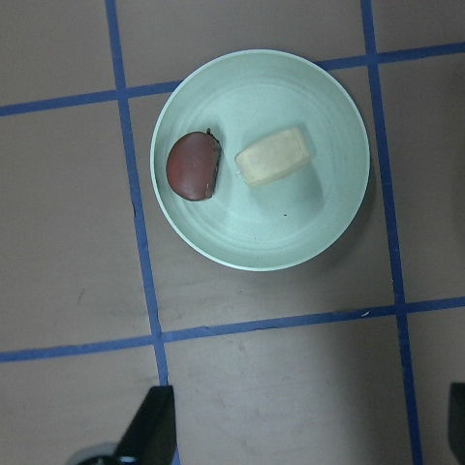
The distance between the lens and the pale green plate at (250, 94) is 425 millimetres.
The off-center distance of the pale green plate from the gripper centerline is 35 millimetres to the left.
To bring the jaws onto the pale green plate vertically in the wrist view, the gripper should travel 161 millimetres up.
